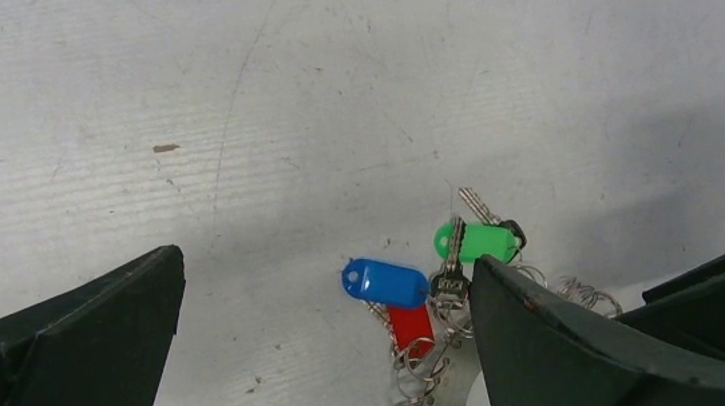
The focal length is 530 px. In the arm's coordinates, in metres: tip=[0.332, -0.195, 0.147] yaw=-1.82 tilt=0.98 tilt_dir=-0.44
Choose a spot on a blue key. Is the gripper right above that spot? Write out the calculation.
Blue key: at (388, 283)
Where the gripper would land: (269, 250)
Offset right in the image ≈ 0.063 m
Offset up in the image ≈ -0.018 m
Image right, in the arm's axes = (cos(yaw), sin(yaw)) = (cos(-1.82), sin(-1.82)) = (-0.247, -0.969)
Image up, in the arm's axes = (-sin(yaw), cos(yaw)) = (0.969, -0.247)
Move = offset right · image right + offset up · image up = 0.063 · (-0.247, -0.969) + (-0.018) · (0.969, -0.247) = (-0.033, -0.057) m
New position = tip + move = (0.332, -0.195) + (-0.033, -0.057) = (0.299, -0.252) m
Distance to move = √((-0.033)² + (-0.057)²) = 0.066 m
Lined up (within 0.02 m)? 0.066 ≥ 0.02, so no
